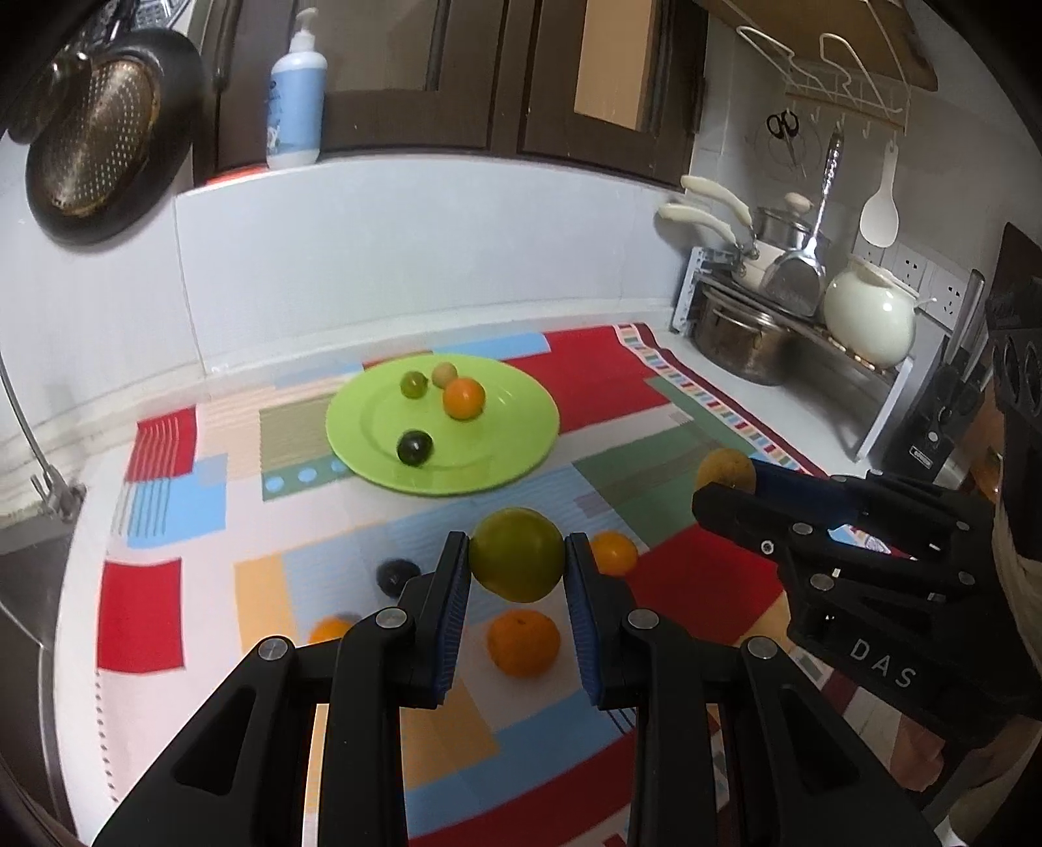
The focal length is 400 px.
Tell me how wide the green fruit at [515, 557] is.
approx. 2.7 centimeters
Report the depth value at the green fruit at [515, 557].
approx. 10.3 centimeters
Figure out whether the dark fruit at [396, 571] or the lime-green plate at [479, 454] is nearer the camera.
the dark fruit
